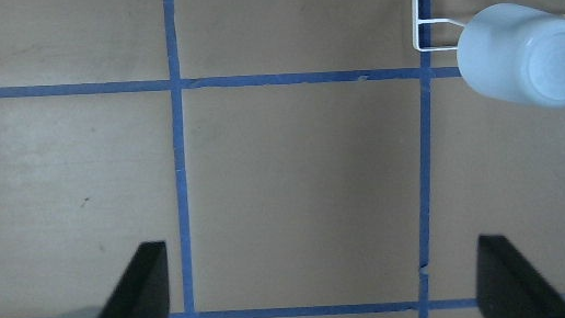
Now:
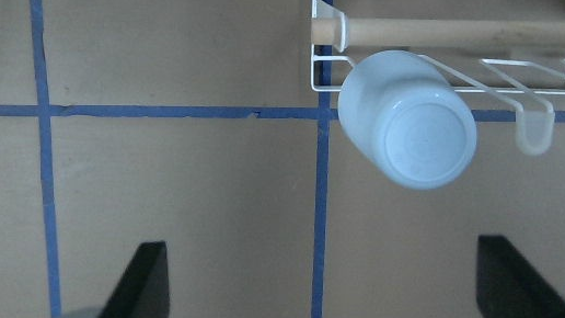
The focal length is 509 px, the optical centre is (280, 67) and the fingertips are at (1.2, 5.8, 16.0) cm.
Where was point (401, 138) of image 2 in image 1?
[541, 63]
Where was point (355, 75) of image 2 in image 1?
[475, 24]
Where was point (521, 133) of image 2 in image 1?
out of view
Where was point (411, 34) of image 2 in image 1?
out of view
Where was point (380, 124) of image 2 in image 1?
[522, 53]
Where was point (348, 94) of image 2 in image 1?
[471, 40]
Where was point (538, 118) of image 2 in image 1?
out of view
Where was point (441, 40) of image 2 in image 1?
out of view
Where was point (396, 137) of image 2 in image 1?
[537, 63]
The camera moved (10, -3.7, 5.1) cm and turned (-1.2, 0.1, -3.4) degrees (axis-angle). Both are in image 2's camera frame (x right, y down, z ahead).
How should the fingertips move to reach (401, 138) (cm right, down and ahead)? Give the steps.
In image 1: (541, 63)
Lens distortion: small
With the camera's turn undone = (541, 63) rotated by (1.2, -0.1, 3.4) degrees = (540, 68)
Parallax in x = 540 - 401 = 139 px
Pixels from centre = 540 - 280 = 260 px
Depth = (focal length * move right - pixels from centre * move ahead) / parallax = (509 * 10 - 260 * 5.1) / 139 = (5090 - 1326) / 139 = 3764 / 139 = 27.1 cm
Right of the camera = (x - centre x) * depth / focal length = (401 - 280) * 27.1 / 509 = 6.4 cm
Down from the camera = (y - centre y) * depth / focal length = (138 - 67) * 27.1 / 509 = 3.8 cm
From the fingertips = (right, down, depth) - fingertips = (6.4, 3.8, 27.1) - (1.2, 5.8, 16.0) = (5.2, -2.0, 11.1) cm
If I closed now, would that point be between the fingertips? no
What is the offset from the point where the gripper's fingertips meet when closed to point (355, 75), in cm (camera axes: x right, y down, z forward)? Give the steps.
In image 1: (475, 24)
Lens distortion: small
With the camera's turn undone = (475, 24) rotated by (1.2, -0.1, 3.4) degrees = (477, 25)
Parallax in x = 477 - 355 = 122 px
Pixels from centre = 477 - 280 = 197 px
Depth = (focal length * move right - pixels from centre * move ahead) / parallax = (509 * 10 - 197 * 5.1) / 122 = (5090 - 1004.7) / 122 = 4085.3 / 122 = 33.5 cm
Right of the camera = (x - centre x) * depth / focal length = (355 - 280) * 33.5 / 509 = 4.9 cm
Down from the camera = (y - centre y) * depth / focal length = (75 - 67) * 33.5 / 509 = 0.5 cm
From the fingertips = (right, down, depth) - fingertips = (4.9, 0.5, 33.5) - (1.2, 5.8, 16.0) = (3.7, -5.3, 17.5) cm
If I closed now, would that point be between the fingertips? no
